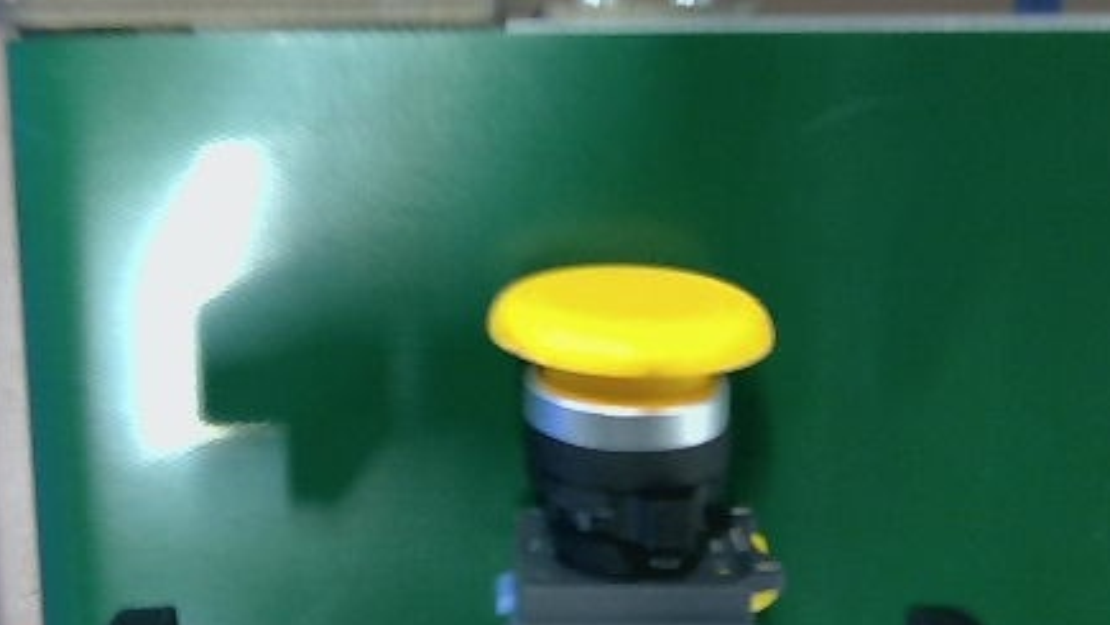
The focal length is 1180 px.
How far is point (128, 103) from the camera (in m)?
0.183
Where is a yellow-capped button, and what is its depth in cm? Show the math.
Location: (621, 322)
Edges: (488, 322), (771, 322)
Size in pixels = 771 - 488 = 283 px
True size ≈ 4.4 cm
Distance from the camera = focal length × true size / size in pixels = 1180 × 4.4 / 283 = 18.3 cm
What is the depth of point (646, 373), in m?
0.172
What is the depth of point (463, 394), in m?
0.190
